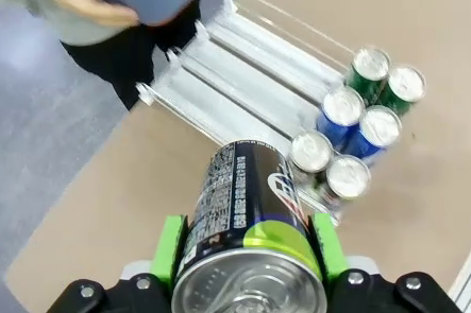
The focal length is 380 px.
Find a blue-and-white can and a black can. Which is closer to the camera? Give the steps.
Blue-and-white can: pixel (341, 108), depth ≈ 46.0 cm
Black can: pixel (250, 297), depth ≈ 10.5 cm
Compare the depths: 10.5 < 46.0
Closer: black can
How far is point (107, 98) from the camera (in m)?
1.639
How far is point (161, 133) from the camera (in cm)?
61.3
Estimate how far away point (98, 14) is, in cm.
39.3
